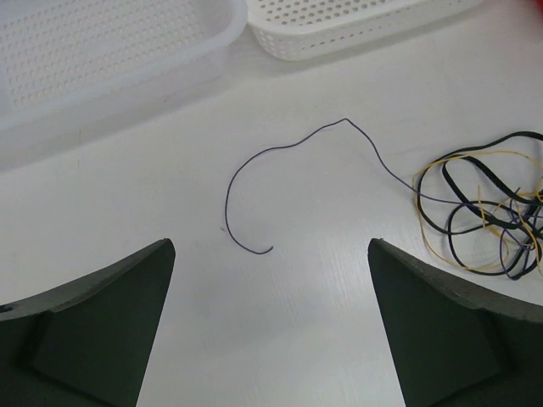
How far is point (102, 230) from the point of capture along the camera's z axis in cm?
38.3

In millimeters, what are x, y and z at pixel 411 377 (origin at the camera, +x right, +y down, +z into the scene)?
(44, 54, 106)

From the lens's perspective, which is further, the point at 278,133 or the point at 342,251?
the point at 278,133

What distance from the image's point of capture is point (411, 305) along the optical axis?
10.5 cm

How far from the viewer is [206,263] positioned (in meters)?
0.369

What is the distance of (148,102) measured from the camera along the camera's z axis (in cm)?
40.4

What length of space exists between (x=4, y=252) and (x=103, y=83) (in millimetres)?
245

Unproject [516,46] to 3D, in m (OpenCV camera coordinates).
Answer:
(0.293, -0.196, 0.397)

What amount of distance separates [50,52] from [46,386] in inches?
19.32

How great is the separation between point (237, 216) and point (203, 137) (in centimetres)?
10.4

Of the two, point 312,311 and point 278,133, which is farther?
point 278,133

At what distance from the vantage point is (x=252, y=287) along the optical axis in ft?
1.188

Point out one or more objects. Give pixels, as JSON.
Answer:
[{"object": "loose purple strand", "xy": [293, 146]}]

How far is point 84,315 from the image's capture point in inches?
3.17

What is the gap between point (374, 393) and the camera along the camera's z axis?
1.107 feet

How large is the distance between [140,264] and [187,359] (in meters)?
0.281

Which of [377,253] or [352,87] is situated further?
[352,87]

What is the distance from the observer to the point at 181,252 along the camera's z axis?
373mm
